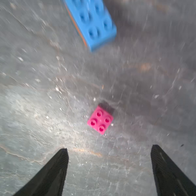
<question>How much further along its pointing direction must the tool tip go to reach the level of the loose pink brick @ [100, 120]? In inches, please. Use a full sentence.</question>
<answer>The loose pink brick @ [100, 120] lies ahead of the gripper tips, along the gripper axis, by 3.1 in.</answer>
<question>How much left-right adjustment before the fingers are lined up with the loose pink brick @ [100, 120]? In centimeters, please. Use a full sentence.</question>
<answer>To line the gripper up with the loose pink brick @ [100, 120], it needs to move 1.2 cm to the left.</answer>
